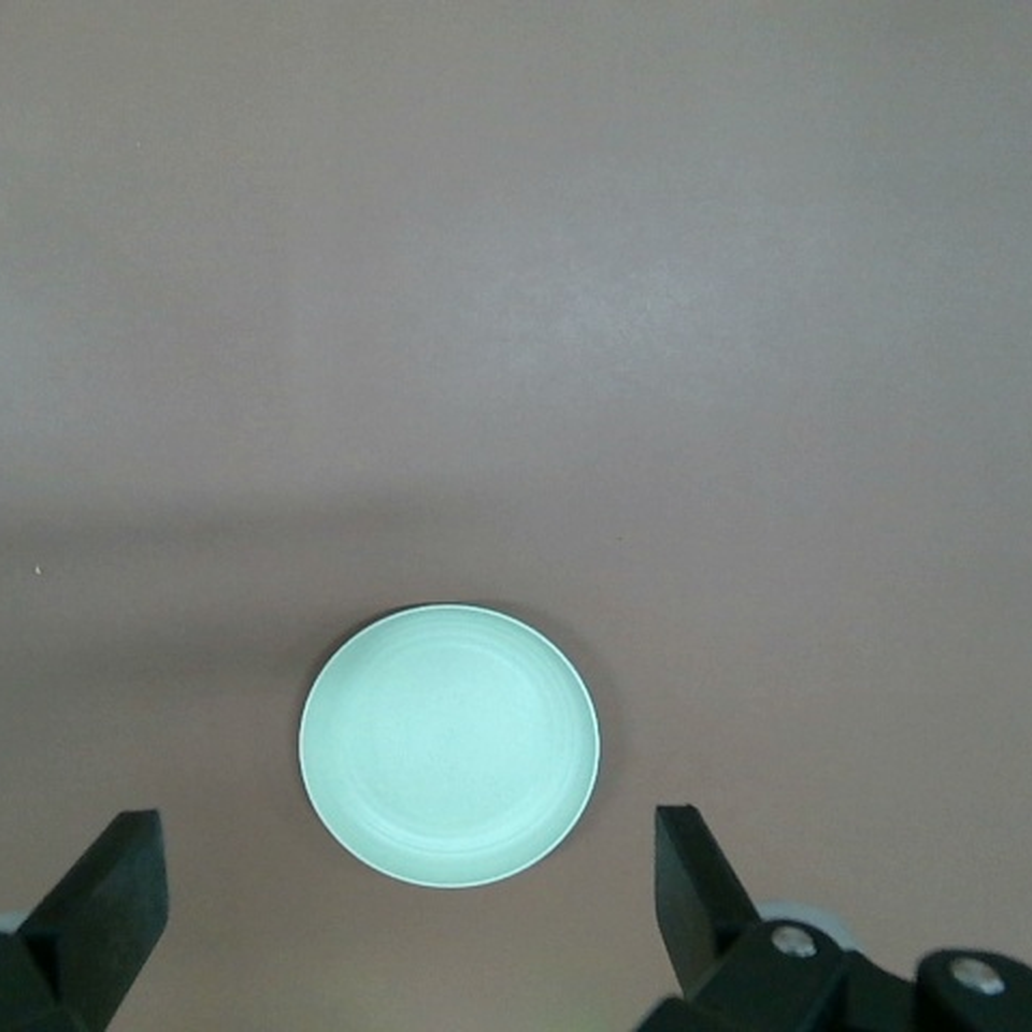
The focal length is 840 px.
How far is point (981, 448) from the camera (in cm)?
60.2
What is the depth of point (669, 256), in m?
0.584
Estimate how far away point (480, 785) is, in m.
0.642
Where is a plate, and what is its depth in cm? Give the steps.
Pixel: (448, 742)
Edges: (299, 746), (598, 746)
Size in pixels = 598 − 299 = 299 px
Actual size ≈ 22.6 cm
Distance = focal length × actual size / size in pixels = 840 × 22.6 / 299 = 63.5 cm
